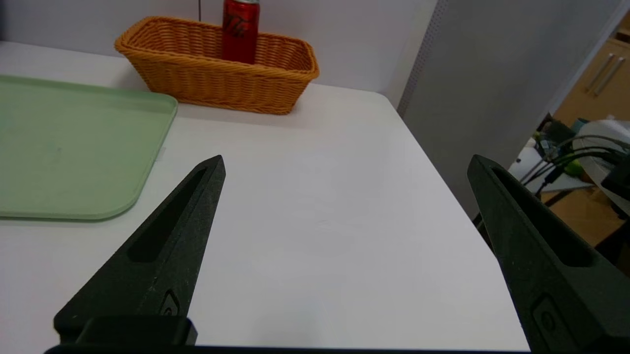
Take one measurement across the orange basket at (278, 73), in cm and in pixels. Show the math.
Actual span ≈ 26.3 cm
Edges: (117, 50), (310, 80)
Apparent span = √((310 - 117)² + (80 - 50)²) = 195 px
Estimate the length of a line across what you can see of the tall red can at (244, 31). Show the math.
Actual span ≈ 5.6 cm
Edges: (222, 30), (257, 32)
Apparent span = √((257 - 222)² + (32 - 30)²) = 35 px
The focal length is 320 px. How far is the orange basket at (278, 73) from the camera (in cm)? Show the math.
Distance = focal length · actual span / apparent span = 320 · 26.3 / 195 = 43.2 cm
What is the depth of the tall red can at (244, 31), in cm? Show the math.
Distance = focal length · actual span / apparent span = 320 · 5.6 / 35 = 51.2 cm
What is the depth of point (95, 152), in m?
0.377
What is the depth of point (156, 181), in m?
0.364
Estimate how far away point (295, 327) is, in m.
0.262
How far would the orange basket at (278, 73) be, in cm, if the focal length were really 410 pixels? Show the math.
Distance = focal length · actual span / apparent span = 410 · 26.3 / 195 = 55.3 cm
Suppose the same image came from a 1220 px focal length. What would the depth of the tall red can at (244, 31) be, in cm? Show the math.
Distance = focal length · actual span / apparent span = 1220 · 5.6 / 35 = 195.2 cm
